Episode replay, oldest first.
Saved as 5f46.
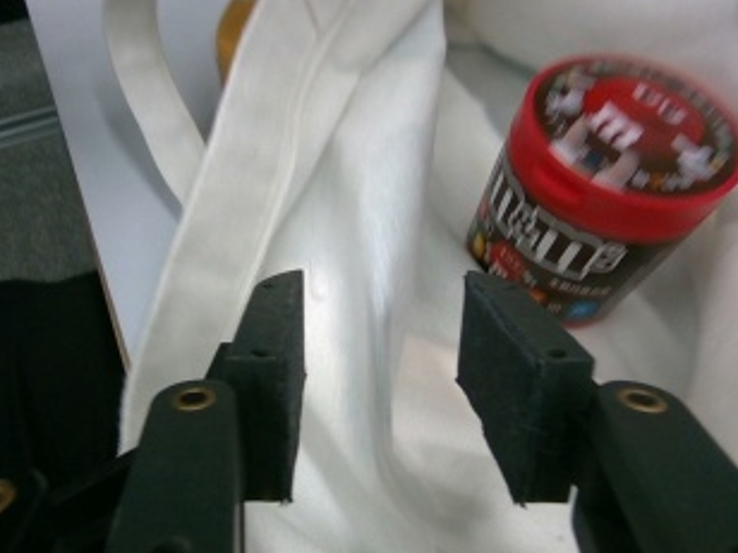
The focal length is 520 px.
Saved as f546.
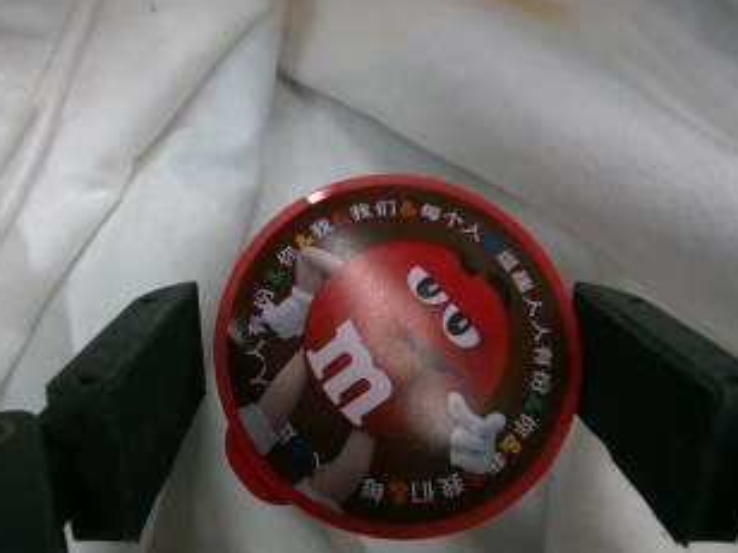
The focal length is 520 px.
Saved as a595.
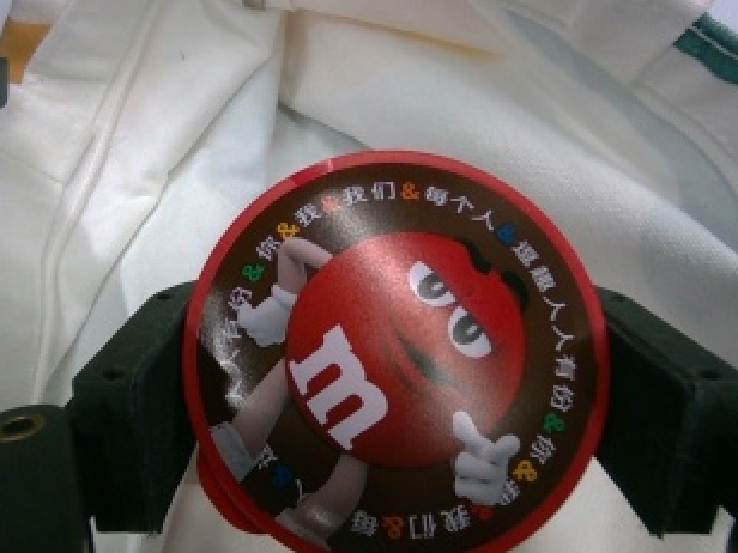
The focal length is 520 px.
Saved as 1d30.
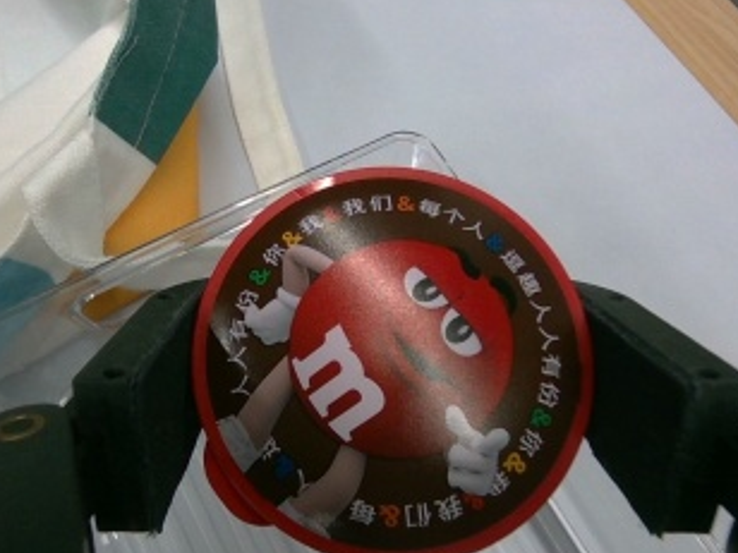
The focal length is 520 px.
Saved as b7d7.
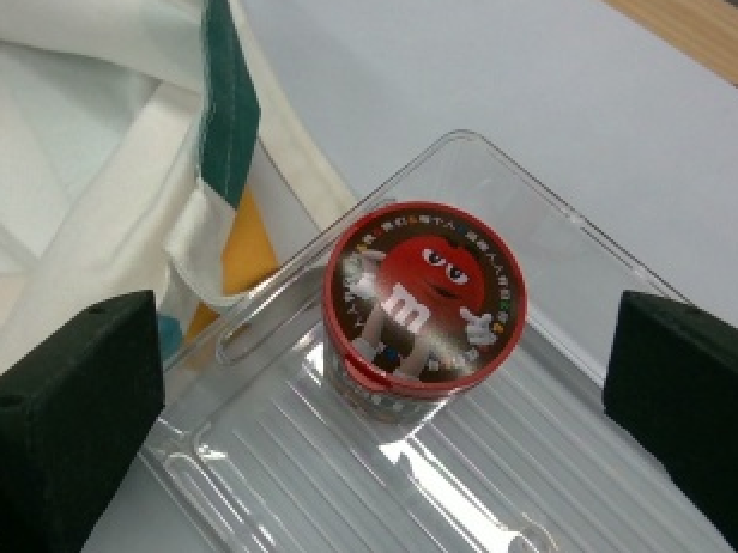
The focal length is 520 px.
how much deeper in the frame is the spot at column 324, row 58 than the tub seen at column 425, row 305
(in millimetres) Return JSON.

{"estimate_mm": 145}

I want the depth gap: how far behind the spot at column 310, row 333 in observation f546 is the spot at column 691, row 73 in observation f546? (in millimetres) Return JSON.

{"estimate_mm": 32}

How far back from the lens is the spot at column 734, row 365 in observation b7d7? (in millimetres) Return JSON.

{"estimate_mm": 73}

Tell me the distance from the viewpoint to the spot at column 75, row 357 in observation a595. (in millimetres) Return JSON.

{"estimate_mm": 174}

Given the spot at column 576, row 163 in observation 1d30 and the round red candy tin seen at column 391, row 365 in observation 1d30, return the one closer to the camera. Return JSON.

{"estimate": "round red candy tin seen at column 391, row 365 in observation 1d30"}

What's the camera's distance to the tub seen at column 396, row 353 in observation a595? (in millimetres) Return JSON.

{"estimate_mm": 80}

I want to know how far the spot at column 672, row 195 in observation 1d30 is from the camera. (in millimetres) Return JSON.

{"estimate_mm": 269}

